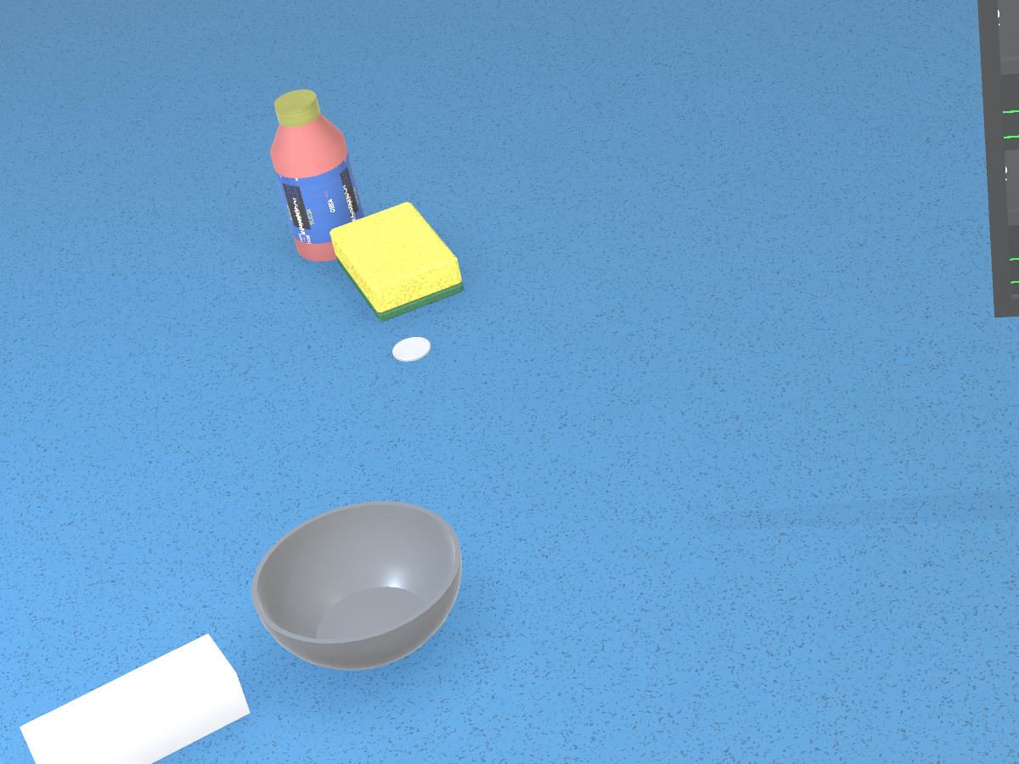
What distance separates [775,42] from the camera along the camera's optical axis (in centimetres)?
163.2

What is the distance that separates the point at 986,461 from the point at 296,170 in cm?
53.4

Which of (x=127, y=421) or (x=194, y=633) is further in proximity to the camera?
(x=127, y=421)

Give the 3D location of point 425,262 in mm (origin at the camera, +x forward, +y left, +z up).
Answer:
(1402, 57, 81)

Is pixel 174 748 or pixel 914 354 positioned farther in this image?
pixel 914 354

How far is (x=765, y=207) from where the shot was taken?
1434mm

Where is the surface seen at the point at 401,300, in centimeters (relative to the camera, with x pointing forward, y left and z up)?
(139.9, 7.3, 5.5)

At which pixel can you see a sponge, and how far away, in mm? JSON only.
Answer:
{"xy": [396, 261], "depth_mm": 1410}

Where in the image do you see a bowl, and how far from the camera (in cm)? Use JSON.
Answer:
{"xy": [359, 584], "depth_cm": 116.9}

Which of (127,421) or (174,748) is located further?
(127,421)

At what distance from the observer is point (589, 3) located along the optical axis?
1.75 meters

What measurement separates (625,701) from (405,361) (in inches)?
14.39

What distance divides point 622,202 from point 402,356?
0.22 metres

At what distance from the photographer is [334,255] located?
1.48 m

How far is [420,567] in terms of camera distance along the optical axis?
1.16 m

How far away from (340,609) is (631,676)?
0.588ft

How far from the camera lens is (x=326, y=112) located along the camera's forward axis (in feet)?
5.49

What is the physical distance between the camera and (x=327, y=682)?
1.12 m

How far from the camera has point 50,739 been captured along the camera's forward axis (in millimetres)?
1072
